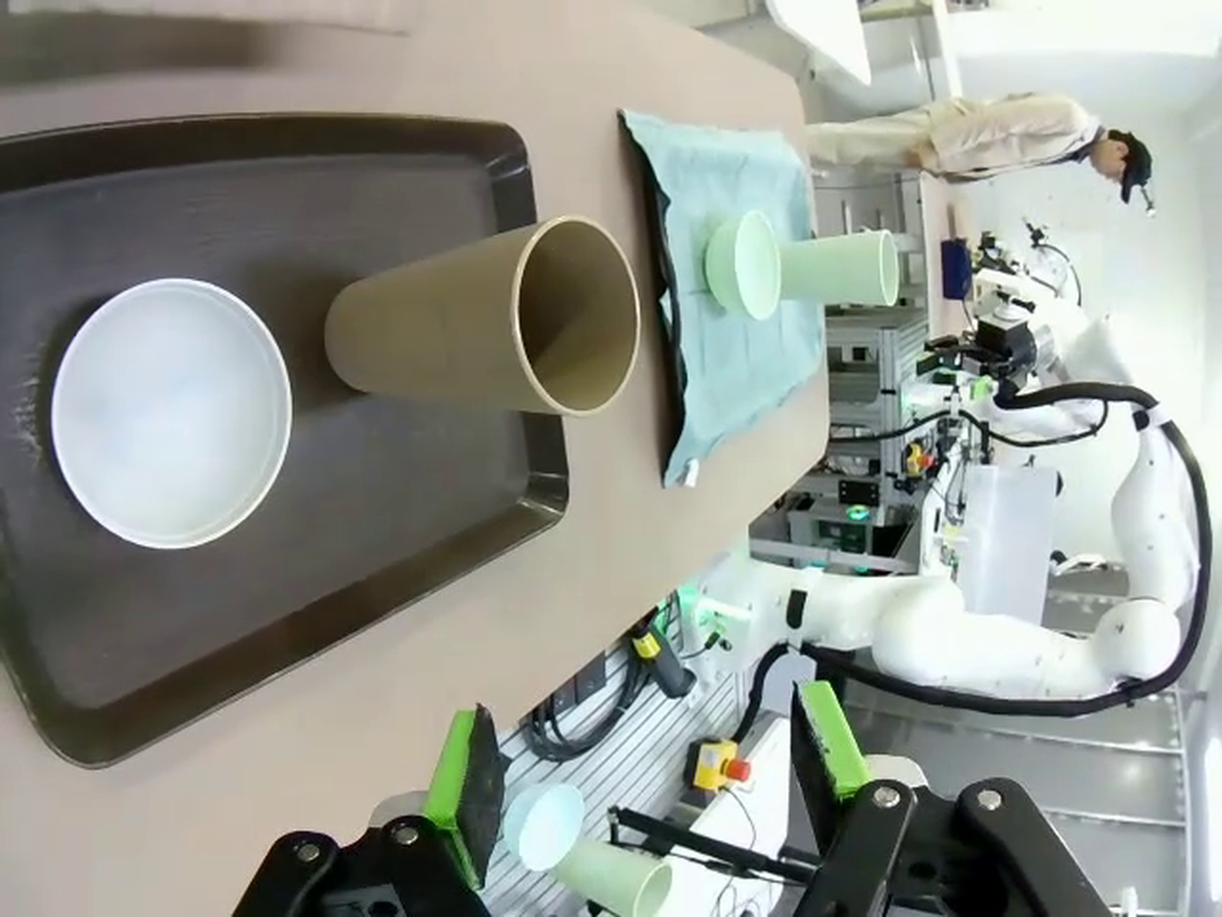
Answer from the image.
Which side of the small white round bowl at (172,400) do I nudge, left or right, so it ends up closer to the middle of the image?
left

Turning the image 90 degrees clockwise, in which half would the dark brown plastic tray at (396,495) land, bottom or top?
top

